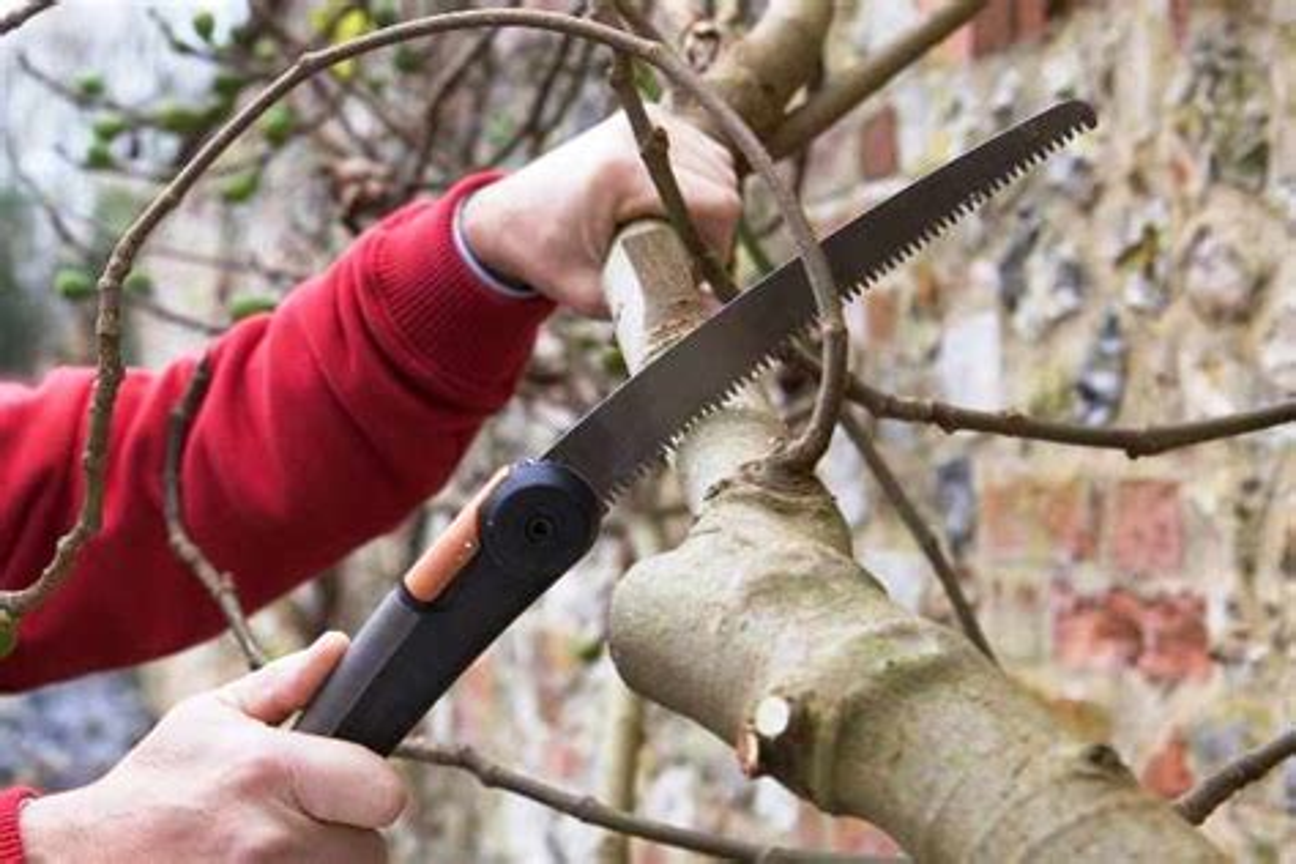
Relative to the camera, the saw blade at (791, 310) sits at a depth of 1.2 m.
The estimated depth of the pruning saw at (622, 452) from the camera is 1.2 m.
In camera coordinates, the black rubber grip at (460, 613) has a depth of 1.2 m.
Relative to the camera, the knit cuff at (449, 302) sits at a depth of 1.8 m.
